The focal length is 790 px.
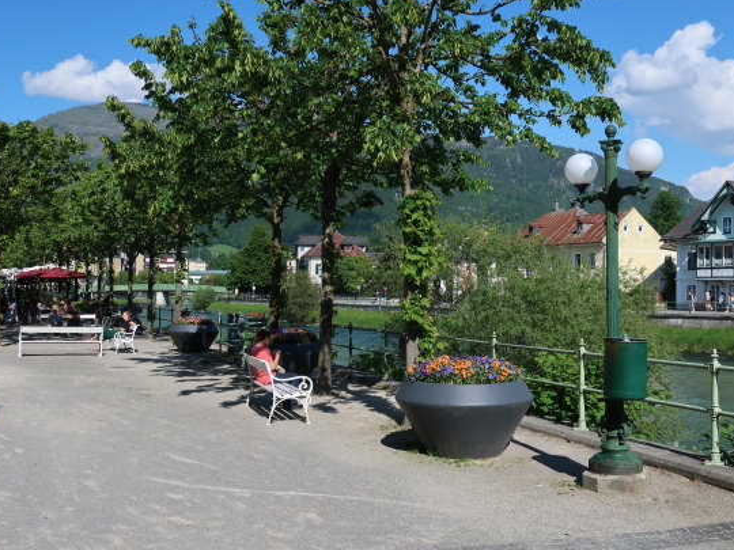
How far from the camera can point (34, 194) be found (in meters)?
27.2

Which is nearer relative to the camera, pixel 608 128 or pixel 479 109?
pixel 608 128

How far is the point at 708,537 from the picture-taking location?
20.3 feet

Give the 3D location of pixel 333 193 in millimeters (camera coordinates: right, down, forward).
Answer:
(-614, -1502, 14684)

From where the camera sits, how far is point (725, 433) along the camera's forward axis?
8.57 metres

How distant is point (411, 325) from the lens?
11125 mm

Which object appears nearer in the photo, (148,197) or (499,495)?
(499,495)

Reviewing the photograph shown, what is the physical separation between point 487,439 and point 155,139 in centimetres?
1515

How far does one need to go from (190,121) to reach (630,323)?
34.6 feet

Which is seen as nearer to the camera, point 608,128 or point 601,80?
point 608,128

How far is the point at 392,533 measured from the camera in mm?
6263

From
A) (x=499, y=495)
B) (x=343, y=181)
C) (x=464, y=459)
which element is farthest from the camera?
(x=343, y=181)

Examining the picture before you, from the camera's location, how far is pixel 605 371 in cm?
783

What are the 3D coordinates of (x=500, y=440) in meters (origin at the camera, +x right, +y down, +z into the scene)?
(1.52, 1.88, 8.95)

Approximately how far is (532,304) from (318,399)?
7311 mm

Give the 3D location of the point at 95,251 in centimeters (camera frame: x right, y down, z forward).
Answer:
(-1358, -115, 3993)

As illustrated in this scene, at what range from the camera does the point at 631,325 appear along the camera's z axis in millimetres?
17916

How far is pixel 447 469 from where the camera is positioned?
27.9ft

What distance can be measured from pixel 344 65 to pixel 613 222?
19.3 feet

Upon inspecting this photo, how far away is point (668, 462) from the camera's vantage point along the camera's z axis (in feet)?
27.2

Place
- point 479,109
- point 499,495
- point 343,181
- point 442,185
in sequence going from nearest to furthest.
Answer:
1. point 499,495
2. point 479,109
3. point 442,185
4. point 343,181

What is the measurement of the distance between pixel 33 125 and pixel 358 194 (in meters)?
14.0

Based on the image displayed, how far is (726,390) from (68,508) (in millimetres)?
25237
